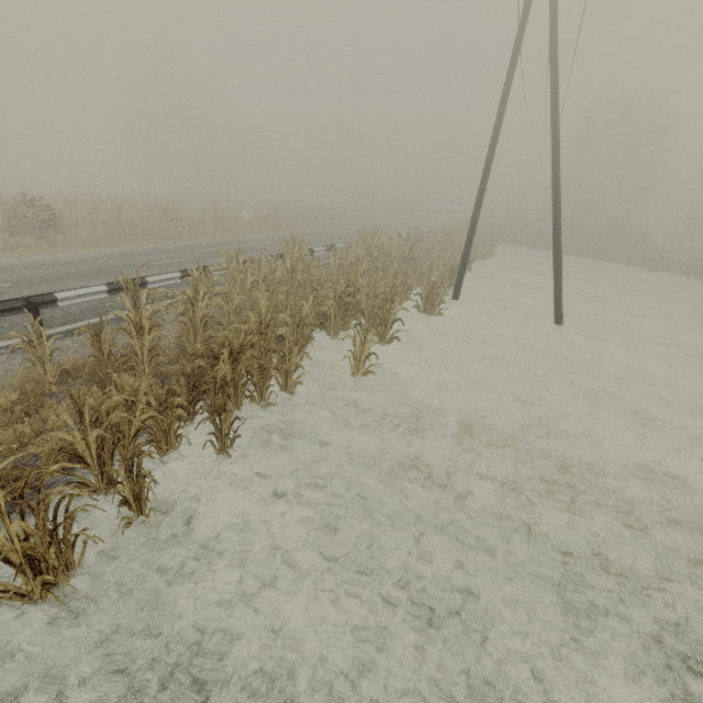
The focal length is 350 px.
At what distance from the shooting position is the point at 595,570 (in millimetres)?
4383

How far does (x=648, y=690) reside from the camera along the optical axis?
332 cm

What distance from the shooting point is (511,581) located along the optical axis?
4.14m

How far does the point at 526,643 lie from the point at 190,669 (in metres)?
3.23

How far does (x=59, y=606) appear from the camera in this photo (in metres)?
3.38

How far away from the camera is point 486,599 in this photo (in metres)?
3.92

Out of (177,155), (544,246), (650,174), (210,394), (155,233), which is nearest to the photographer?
(210,394)

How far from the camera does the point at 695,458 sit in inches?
265

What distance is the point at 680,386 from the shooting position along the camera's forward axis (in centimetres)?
968

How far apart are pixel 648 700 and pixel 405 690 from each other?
228 centimetres

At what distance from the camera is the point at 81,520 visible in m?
4.20

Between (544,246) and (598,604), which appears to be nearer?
(598,604)

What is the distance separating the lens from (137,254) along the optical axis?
1423 cm

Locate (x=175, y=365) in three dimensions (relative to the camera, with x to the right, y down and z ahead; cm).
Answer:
(-335, 26, 669)

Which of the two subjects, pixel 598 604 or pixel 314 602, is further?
pixel 598 604

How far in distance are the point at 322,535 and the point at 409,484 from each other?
158 cm

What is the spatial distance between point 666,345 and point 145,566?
16.6 metres

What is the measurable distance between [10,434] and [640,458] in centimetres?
986

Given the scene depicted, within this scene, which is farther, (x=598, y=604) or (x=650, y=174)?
(x=650, y=174)

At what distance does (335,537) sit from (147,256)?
13789mm

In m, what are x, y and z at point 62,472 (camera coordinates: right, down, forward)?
(-2.40, 1.01, 2.91)

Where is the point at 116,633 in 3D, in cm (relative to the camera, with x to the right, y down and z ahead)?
(-217, 261, 325)

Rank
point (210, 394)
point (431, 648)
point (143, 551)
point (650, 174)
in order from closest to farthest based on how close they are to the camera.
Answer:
point (431, 648)
point (143, 551)
point (210, 394)
point (650, 174)
